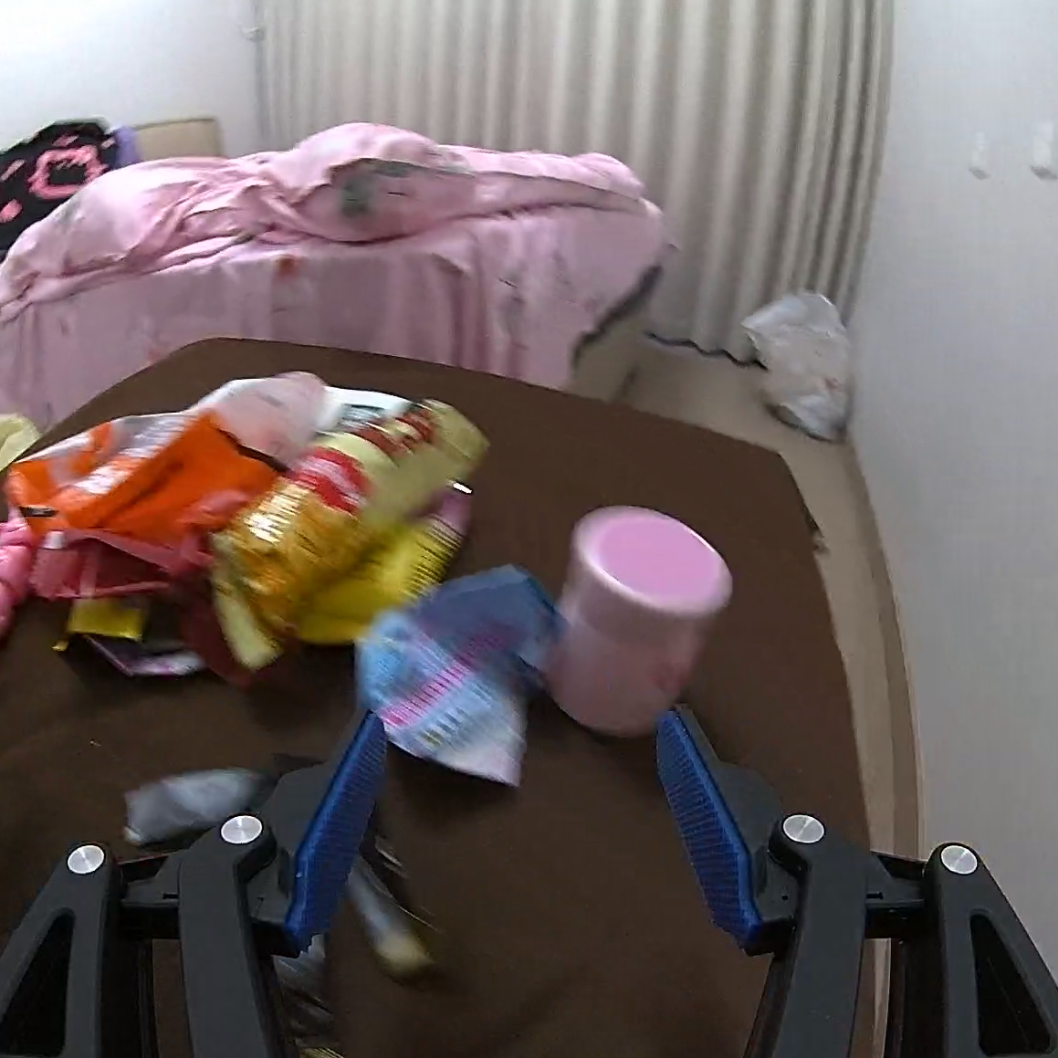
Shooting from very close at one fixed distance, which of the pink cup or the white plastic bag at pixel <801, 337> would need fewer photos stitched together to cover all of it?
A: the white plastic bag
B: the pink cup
B: the pink cup

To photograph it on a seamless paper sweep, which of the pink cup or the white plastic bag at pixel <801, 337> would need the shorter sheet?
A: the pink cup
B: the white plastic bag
A: the pink cup

